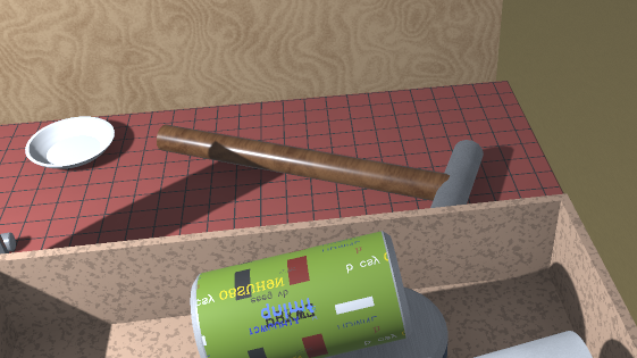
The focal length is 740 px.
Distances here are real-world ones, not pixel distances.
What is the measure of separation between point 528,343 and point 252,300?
0.159 metres

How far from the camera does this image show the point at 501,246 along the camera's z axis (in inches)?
20.61

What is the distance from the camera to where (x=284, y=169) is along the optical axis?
65.5cm

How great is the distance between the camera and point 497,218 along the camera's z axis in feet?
1.663

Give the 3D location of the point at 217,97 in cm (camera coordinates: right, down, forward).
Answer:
(-11.4, -9.3, 85.1)

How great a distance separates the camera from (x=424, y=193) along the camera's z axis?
61.2cm

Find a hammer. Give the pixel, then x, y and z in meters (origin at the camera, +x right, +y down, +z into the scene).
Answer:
[333, 165], at (0.013, -0.012, 0.636)

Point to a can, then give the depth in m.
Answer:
(299, 307), 0.420 m

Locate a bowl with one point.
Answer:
[69, 142]

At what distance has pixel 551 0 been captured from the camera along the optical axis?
2.635m

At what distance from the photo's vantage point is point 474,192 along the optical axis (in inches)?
24.76

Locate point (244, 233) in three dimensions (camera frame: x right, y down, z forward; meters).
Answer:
(-0.049, 0.036, 0.500)

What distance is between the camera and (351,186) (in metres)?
0.648

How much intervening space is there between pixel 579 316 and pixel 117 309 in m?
0.320

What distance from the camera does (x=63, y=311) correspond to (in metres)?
0.532
